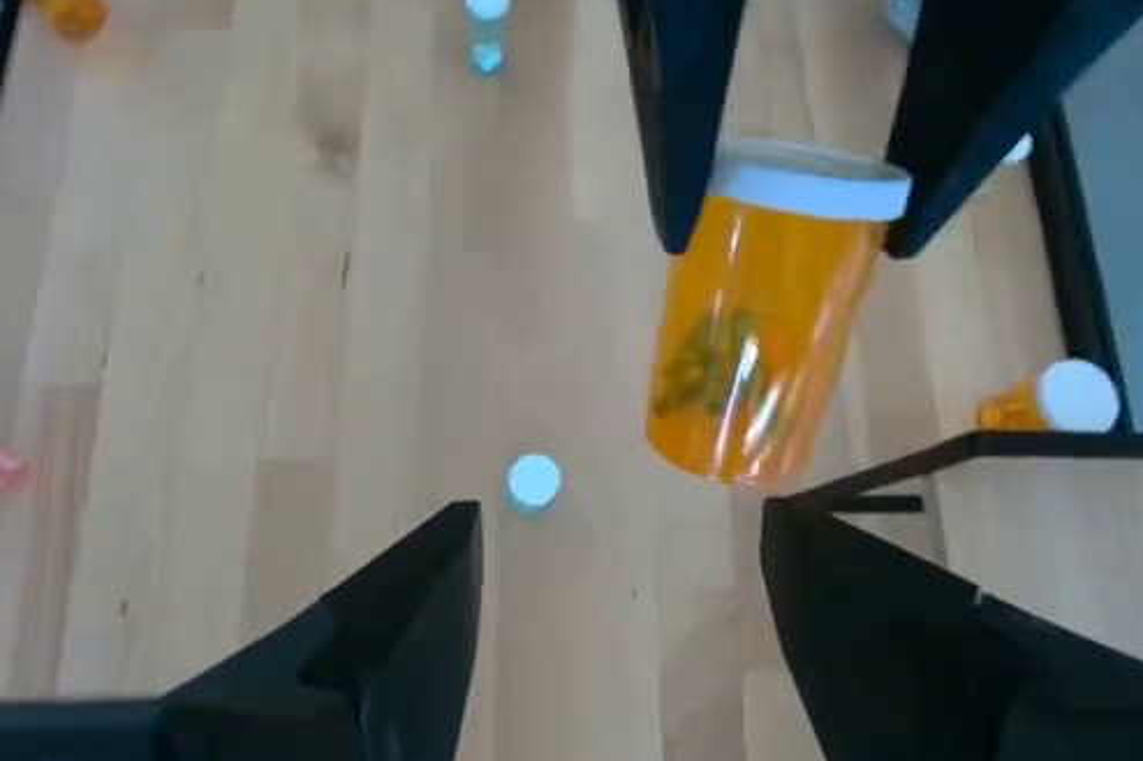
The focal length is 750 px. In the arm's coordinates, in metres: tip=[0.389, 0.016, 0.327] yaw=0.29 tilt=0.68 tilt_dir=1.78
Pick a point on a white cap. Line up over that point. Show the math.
White cap: at (1077, 394)
Spot straight below the gripper: (534, 625)
Offset right in the image: about 0.302 m
Offset up in the image: about 0.125 m
Image right, in the arm's axes = (cos(yaw), sin(yaw)) = (cos(0.29), sin(0.29)) = (0.958, 0.286)
Image up, in the arm's axes = (-sin(yaw), cos(yaw)) = (-0.286, 0.958)
Move = offset right * image right + offset up * image up = 0.302 * (0.958, 0.286) + 0.125 * (-0.286, 0.958) = (0.254, 0.206) m
New position = tip + move = (0.389, 0.016) + (0.254, 0.206) = (0.643, 0.222) m
Distance to move = sqrt(0.254^2 + 0.206^2) = 0.327 m
Lined up already (within 0.02 m)? 0.327 >= 0.02, so no
